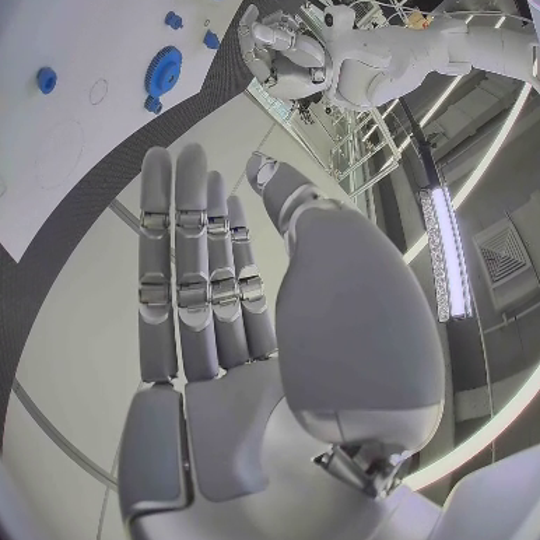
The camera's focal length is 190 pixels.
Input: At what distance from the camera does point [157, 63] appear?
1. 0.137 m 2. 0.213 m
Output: 1
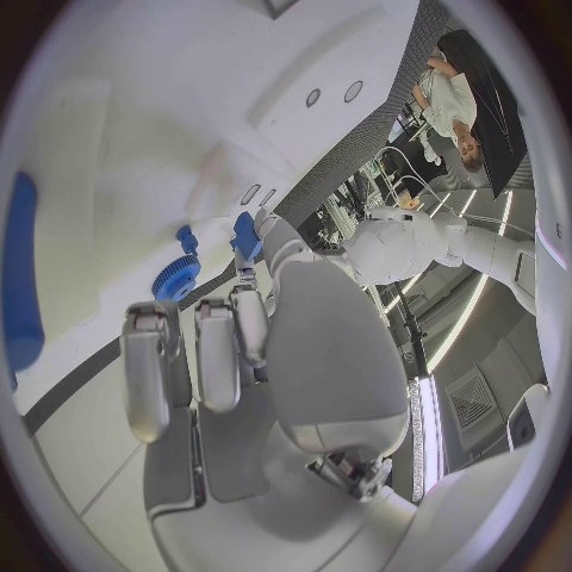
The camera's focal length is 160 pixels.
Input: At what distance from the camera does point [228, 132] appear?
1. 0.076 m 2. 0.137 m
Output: 1
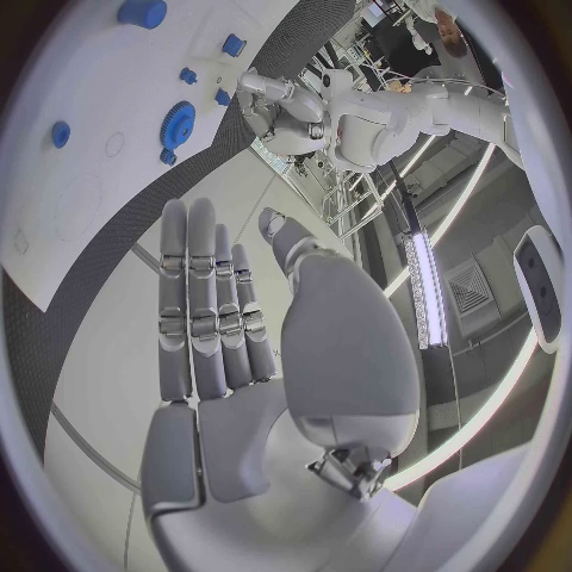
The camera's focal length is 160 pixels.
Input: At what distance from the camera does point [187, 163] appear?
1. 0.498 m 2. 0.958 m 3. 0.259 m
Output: 3
